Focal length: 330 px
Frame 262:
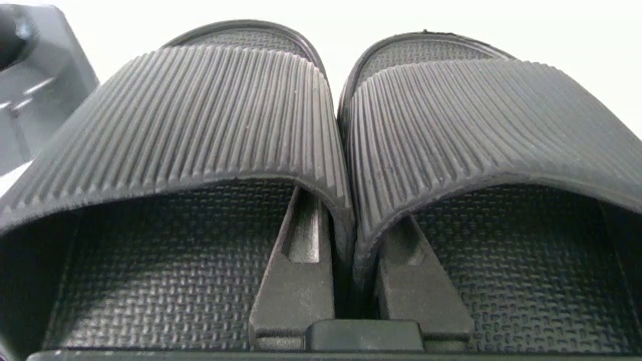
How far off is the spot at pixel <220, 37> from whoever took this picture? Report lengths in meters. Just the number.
0.145
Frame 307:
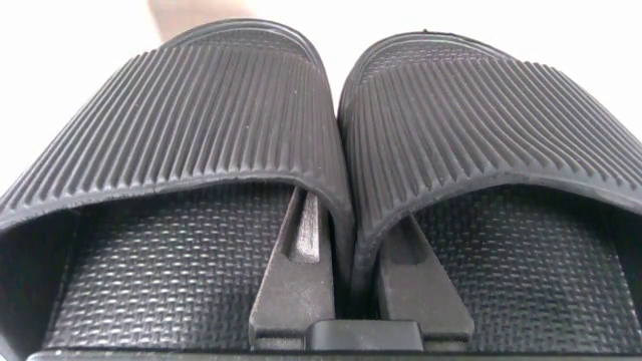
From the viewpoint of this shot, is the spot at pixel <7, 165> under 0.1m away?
no
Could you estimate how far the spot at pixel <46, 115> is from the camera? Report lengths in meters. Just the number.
0.227
